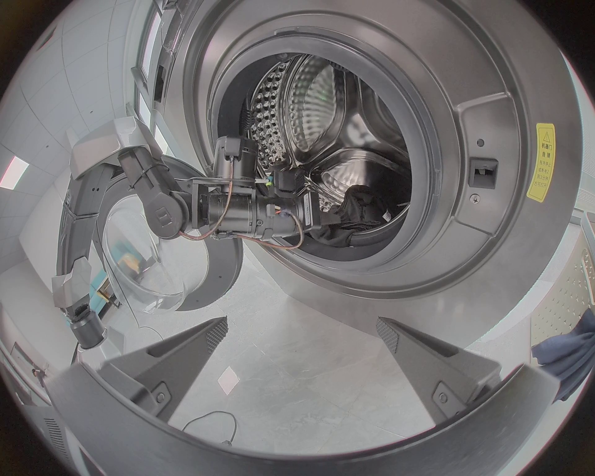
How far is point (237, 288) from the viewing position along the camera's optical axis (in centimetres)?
82.5

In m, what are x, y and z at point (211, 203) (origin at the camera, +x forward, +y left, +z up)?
(0.169, 0.099, 0.039)

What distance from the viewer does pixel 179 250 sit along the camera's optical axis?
11.27 inches

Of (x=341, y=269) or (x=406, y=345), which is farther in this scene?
(x=341, y=269)

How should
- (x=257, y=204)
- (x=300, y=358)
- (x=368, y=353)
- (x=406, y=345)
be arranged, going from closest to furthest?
(x=406, y=345) < (x=257, y=204) < (x=368, y=353) < (x=300, y=358)

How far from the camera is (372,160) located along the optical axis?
370 mm

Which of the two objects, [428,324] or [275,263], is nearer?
[428,324]

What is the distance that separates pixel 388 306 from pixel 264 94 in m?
0.564

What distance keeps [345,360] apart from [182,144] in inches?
27.86

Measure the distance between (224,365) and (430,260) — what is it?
728mm

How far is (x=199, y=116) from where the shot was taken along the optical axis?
201 millimetres

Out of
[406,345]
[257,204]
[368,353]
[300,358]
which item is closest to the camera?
[406,345]

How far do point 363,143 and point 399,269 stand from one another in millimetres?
321

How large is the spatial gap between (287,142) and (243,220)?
42.1 cm

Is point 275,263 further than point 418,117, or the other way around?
point 275,263

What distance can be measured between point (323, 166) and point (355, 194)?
15.5 cm

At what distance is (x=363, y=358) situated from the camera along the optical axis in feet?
1.202

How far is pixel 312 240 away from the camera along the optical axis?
0.333m

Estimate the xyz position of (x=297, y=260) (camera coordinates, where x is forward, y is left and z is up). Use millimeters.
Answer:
(354, 1, -51)

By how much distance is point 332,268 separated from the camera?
27.8 cm

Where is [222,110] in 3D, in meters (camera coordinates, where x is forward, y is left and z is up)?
(0.169, 0.102, 0.172)

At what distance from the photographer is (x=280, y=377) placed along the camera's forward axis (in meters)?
0.402

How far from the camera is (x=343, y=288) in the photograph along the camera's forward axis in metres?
0.303
